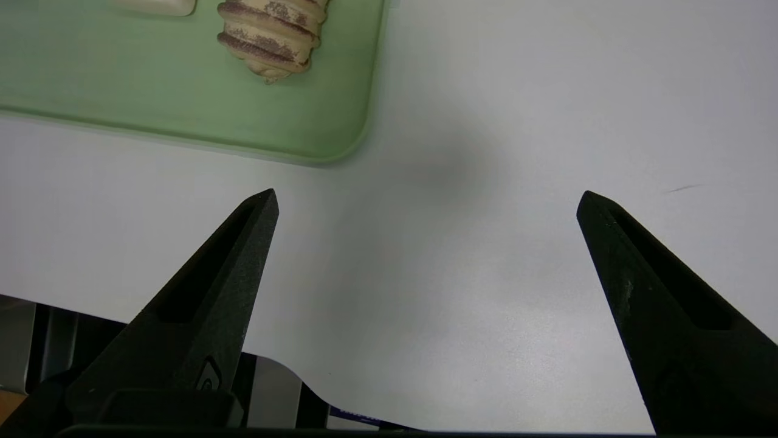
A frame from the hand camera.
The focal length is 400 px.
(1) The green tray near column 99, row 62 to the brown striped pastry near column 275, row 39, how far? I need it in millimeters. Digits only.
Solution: 158
